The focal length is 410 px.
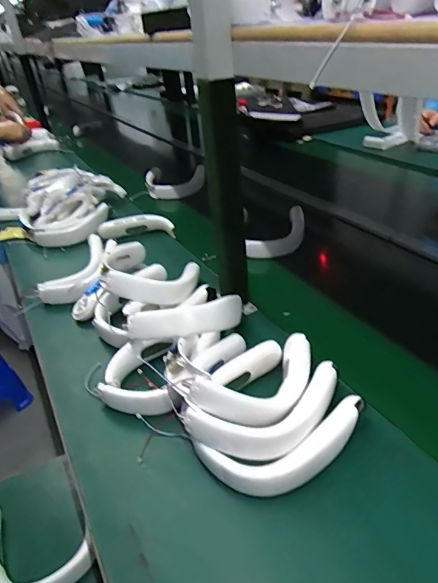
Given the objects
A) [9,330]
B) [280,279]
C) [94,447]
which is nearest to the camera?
[94,447]

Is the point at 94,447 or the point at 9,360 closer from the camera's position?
the point at 94,447

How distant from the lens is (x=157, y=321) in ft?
1.969

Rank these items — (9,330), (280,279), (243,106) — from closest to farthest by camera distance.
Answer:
1. (280,279)
2. (9,330)
3. (243,106)

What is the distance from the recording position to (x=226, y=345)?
24.93 inches

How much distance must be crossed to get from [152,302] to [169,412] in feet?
0.689

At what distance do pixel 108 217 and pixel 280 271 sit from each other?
0.523m

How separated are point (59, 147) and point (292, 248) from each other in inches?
59.82

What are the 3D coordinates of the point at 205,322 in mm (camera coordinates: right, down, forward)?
(-20, 46, 615)

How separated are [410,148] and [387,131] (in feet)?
0.593

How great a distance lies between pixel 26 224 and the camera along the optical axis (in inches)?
46.58

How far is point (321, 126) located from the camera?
176.7 cm

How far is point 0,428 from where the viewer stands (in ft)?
5.007

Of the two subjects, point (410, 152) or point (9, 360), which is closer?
point (410, 152)

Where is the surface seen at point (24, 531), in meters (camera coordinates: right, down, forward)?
(-0.390, 0.482, 0.826)

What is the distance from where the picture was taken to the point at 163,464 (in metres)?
0.534

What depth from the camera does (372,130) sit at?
171.4 centimetres

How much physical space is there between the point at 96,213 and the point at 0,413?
960mm

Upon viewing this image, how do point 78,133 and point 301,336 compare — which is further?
point 78,133

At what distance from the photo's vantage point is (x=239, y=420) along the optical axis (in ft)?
1.602

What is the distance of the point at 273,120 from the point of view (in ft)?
5.996

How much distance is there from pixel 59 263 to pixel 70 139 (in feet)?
3.644

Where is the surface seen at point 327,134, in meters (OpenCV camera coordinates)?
(0.454, -0.657, 1.737)
